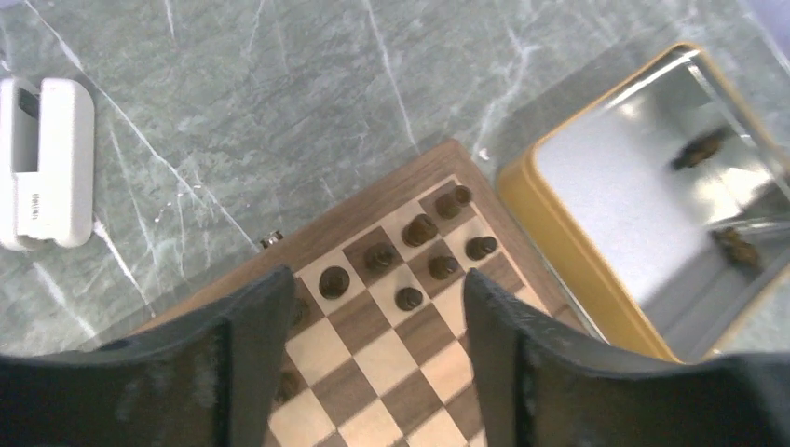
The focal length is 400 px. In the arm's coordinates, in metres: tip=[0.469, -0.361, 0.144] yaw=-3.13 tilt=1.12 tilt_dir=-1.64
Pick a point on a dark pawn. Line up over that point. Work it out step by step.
Dark pawn: at (333, 283)
Where the gripper would land: (352, 291)
Error right in the image ≈ -0.012 m
Error up in the image ≈ 0.004 m
Image right, in the arm's axes = (cos(yaw), sin(yaw)) = (cos(-3.13), sin(-3.13)) = (-1.000, -0.012)
Image up, in the arm's axes = (-sin(yaw), cos(yaw)) = (0.012, -1.000)
Move = error right × image right + error up × image up = -0.012 × (-1.000, -0.012) + 0.004 × (0.012, -1.000) = (0.012, -0.004) m
Goal = tip + move = (0.469, -0.361) + (0.012, -0.004) = (0.481, -0.365) m
Length of the move = √(0.012² + (-0.004)²) = 0.013 m
Lined up already (within 0.02 m)? 0.013 < 0.02, so yes
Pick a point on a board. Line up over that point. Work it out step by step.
Board: at (376, 368)
Where the gripper would land: (352, 291)
Error right in the image ≈ 0.017 m
Error up in the image ≈ -0.047 m
Image right, in the arm's axes = (cos(yaw), sin(yaw)) = (cos(-3.13), sin(-3.13)) = (-1.000, -0.012)
Image up, in the arm's axes = (-sin(yaw), cos(yaw)) = (0.012, -1.000)
Move = error right × image right + error up × image up = 0.017 × (-1.000, -0.012) + (-0.047) × (0.012, -1.000) = (-0.018, 0.047) m
Goal = tip + move = (0.469, -0.361) + (-0.018, 0.047) = (0.451, -0.314) m
Length of the move = √((-0.018)² + 0.047²) = 0.050 m
Lined up already (within 0.02 m)? 0.050 ≥ 0.02, so no
